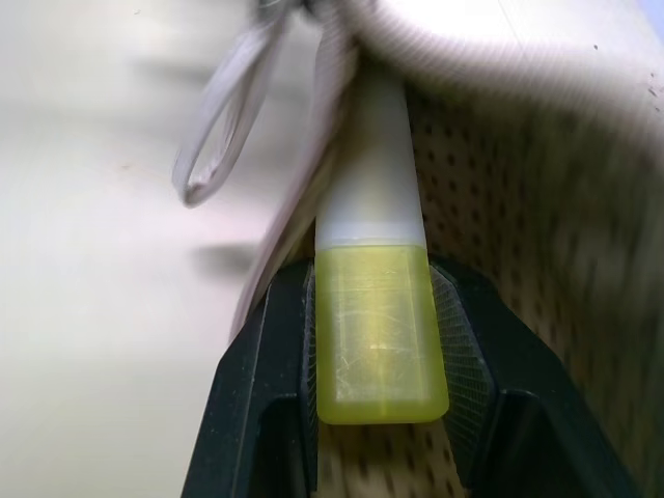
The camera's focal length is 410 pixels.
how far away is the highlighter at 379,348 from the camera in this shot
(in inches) Close to 2.9 inches.
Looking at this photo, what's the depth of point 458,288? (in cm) Approximately 7.5 centimeters.
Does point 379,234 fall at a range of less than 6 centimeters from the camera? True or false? false
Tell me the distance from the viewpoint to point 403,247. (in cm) 8.6 centimeters.
